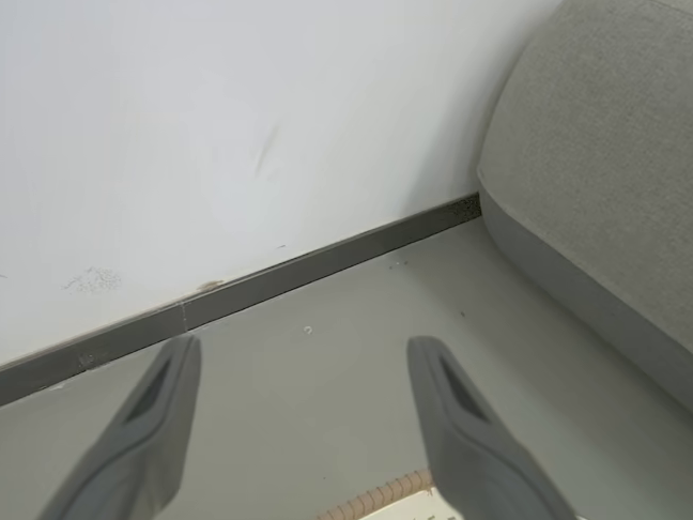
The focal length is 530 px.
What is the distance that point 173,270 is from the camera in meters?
0.49

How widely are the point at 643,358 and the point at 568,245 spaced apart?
12.9 centimetres

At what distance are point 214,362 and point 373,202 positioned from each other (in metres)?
0.24

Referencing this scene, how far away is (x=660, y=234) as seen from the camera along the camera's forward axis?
0.44 metres

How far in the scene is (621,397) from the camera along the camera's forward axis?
1.752 ft

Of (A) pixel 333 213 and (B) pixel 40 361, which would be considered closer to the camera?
(B) pixel 40 361

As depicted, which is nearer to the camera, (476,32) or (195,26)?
(195,26)

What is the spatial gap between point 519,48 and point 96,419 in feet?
1.82

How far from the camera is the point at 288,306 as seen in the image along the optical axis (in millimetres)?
582

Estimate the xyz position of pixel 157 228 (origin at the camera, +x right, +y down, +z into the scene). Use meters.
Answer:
(-0.164, -0.027, 0.453)

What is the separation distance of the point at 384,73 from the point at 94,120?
25.3 cm

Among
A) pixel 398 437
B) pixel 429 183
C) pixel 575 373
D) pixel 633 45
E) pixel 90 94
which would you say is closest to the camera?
pixel 90 94

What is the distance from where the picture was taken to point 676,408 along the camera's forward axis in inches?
20.87

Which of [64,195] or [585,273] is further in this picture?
[585,273]

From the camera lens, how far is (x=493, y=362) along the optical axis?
0.55m

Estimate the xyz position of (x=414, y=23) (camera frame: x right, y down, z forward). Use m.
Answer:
(0.059, -0.204, 0.465)

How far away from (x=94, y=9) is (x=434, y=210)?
44.7 cm

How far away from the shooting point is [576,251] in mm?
510

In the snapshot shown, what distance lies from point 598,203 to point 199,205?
351 millimetres

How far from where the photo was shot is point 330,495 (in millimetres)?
438

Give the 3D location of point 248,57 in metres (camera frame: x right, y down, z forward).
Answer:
(-0.074, -0.153, 0.401)

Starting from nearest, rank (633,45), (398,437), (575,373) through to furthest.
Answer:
1. (633,45)
2. (398,437)
3. (575,373)

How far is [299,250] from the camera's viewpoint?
578 mm
